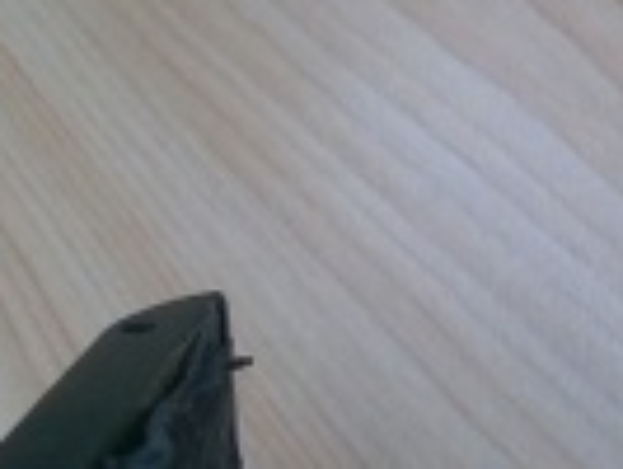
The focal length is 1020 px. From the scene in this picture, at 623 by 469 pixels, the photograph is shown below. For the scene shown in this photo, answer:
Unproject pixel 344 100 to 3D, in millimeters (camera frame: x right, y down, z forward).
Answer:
(6, -23, 176)

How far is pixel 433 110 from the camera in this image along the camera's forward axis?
174 millimetres

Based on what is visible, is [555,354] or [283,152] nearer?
[555,354]

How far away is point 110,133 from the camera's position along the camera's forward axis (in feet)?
0.582

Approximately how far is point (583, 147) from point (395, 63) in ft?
0.118

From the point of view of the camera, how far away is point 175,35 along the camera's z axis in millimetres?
186

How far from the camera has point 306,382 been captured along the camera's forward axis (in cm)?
15.2

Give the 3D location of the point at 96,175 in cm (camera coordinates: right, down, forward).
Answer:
(-3.4, -0.9, 17.3)

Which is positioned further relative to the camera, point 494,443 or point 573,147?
point 573,147

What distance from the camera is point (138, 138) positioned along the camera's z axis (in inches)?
6.94

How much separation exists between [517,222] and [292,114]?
4.3 centimetres

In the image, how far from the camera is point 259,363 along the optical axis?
0.155m

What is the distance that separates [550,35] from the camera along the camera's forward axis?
18.0cm

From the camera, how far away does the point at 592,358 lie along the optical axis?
0.149 meters

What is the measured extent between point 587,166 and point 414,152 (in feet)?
0.095

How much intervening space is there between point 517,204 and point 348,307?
32 mm

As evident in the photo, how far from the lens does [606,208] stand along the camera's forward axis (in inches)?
6.35

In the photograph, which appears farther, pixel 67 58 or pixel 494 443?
pixel 67 58

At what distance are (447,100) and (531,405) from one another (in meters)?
0.056

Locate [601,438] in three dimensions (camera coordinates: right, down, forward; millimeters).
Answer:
(42, 30, 143)
